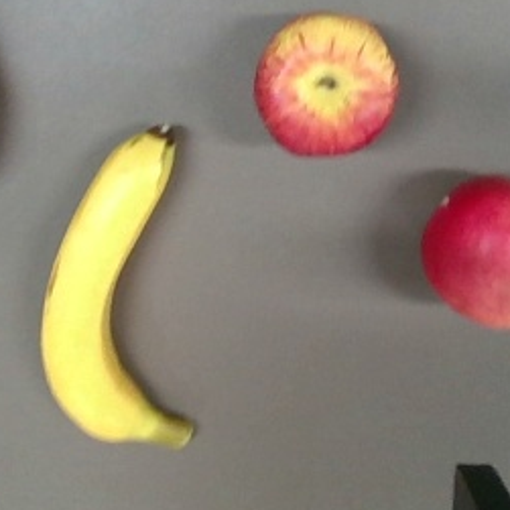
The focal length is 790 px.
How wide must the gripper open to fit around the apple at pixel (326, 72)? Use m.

Around 0.067m

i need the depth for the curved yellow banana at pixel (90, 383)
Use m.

Around 0.438m

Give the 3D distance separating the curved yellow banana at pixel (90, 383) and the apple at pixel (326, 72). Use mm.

Around 216mm

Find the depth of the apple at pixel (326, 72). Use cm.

Around 36.7cm

